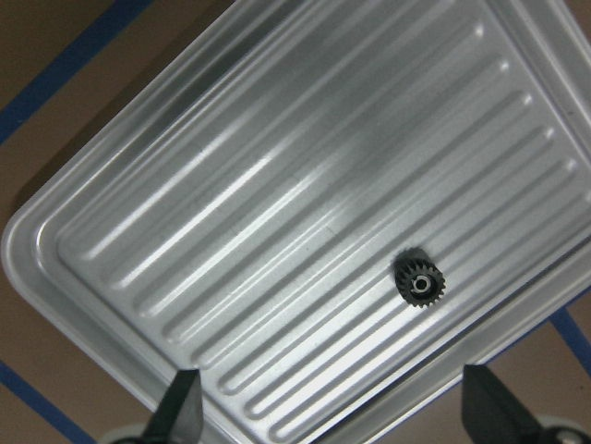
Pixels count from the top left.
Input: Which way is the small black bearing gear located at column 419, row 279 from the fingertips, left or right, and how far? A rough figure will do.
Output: 0.05 m right.
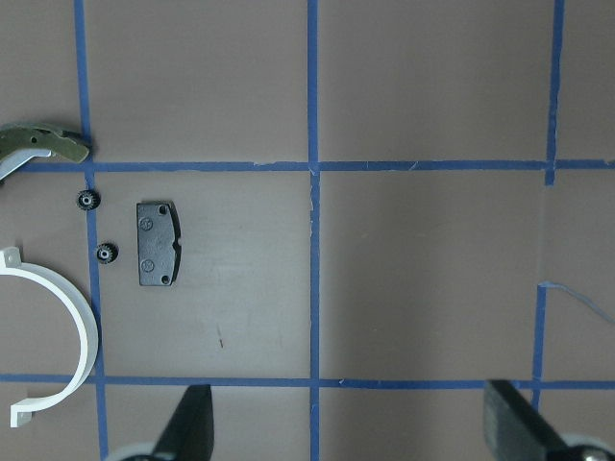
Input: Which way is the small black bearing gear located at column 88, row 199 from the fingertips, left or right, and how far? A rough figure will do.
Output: 0.24 m left.
